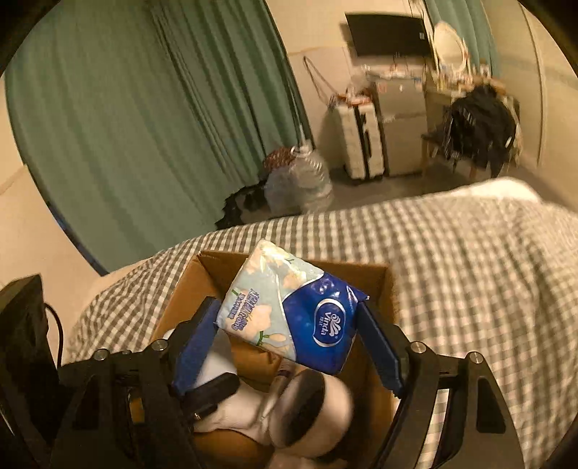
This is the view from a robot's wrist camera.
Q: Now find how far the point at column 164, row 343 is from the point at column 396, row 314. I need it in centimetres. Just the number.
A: 13.8
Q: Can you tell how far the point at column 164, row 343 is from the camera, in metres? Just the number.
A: 0.072
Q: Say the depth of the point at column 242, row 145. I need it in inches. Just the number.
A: 75.5
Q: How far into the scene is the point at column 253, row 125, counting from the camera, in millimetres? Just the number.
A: 1836
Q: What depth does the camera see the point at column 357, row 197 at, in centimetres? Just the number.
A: 154.5
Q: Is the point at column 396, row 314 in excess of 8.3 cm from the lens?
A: Yes.
